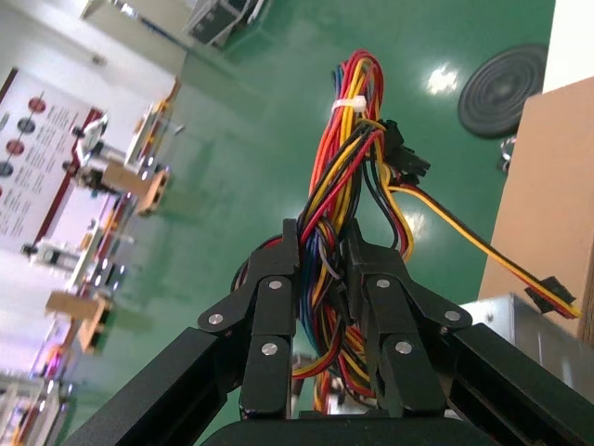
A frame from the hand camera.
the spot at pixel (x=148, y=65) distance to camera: 7217 mm
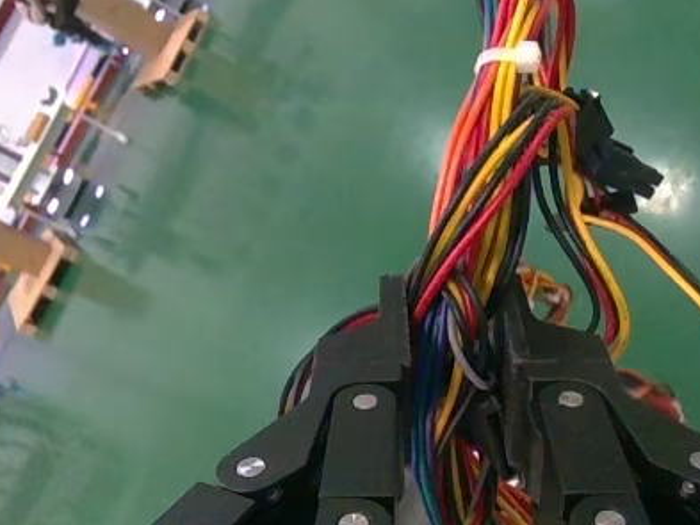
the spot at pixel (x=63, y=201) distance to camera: 6730 mm
